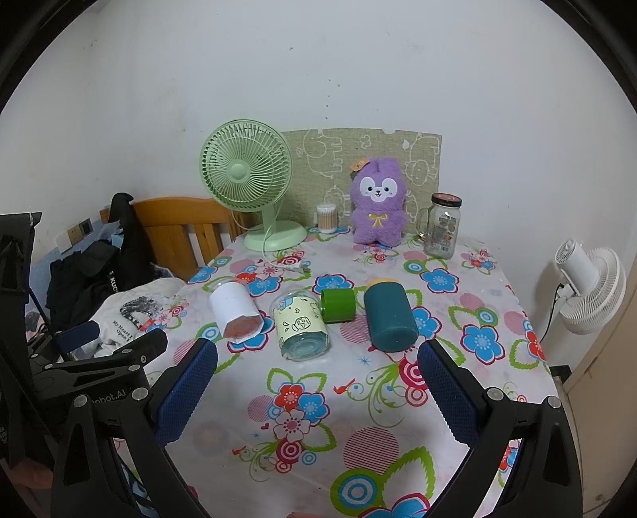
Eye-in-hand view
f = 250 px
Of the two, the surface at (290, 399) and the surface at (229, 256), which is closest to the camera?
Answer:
the surface at (290, 399)
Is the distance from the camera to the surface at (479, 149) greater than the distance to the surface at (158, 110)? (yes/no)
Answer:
no
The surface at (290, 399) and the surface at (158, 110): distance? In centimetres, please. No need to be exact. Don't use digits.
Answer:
one hundred centimetres
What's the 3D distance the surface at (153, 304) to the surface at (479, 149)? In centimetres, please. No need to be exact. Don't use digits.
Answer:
ninety-nine centimetres
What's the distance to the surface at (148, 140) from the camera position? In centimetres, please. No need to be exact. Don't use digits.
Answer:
sixty-nine centimetres
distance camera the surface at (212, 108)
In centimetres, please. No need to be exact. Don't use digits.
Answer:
fifty-nine centimetres
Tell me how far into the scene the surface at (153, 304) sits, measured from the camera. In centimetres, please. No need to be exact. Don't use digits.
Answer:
fifty-eight centimetres
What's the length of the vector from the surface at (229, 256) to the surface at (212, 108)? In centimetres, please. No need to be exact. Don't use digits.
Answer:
forty-eight centimetres
